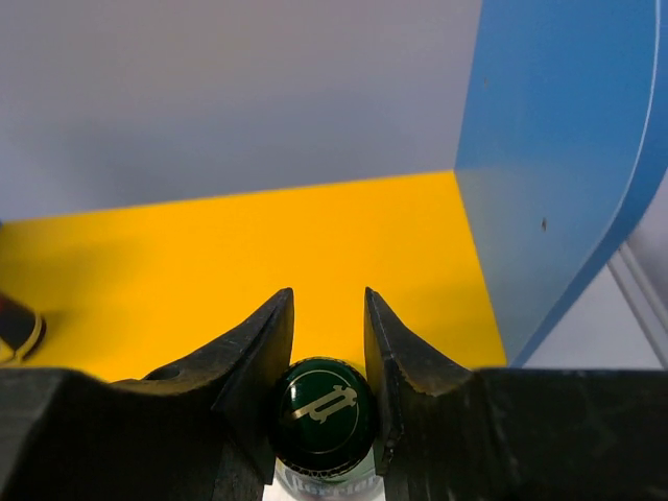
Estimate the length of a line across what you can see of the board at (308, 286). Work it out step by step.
Actual span ≈ 38.7 cm
Edge pixels: (43, 316), (480, 267)
Apparent span = sqrt((480 - 43)^2 + (316 - 267)^2) = 440 px
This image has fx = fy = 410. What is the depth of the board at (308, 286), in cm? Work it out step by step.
Depth = focal length * actual span / apparent span = 410 * 38.7 / 440 = 36.1 cm
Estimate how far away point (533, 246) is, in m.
0.242
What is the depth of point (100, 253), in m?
0.395
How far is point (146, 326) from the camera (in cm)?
34.8
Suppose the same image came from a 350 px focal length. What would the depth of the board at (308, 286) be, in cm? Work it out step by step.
Depth = focal length * actual span / apparent span = 350 * 38.7 / 440 = 30.8 cm
